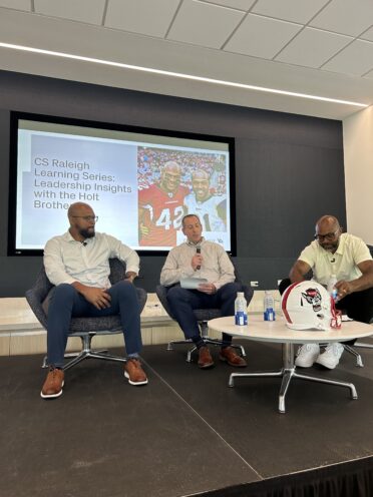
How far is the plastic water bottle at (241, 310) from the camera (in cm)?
183.1
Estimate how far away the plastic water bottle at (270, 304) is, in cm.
197.4
